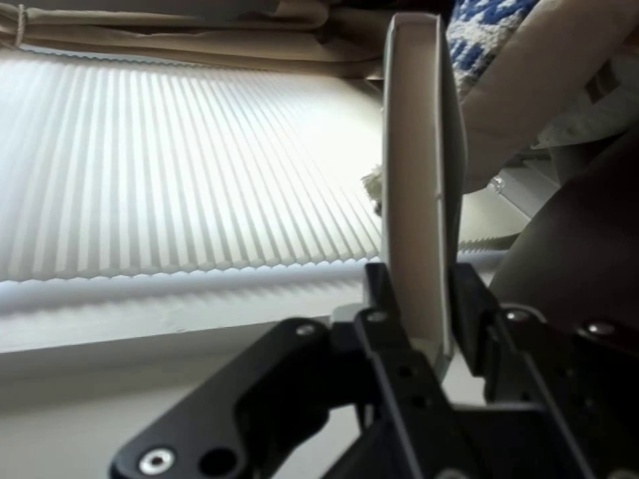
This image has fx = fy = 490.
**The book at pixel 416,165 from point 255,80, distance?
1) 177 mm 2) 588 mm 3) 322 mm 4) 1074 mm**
4)

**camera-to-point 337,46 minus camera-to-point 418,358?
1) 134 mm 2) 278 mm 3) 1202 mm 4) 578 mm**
3)

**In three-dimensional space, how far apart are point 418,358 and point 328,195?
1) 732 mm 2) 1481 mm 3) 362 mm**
1)

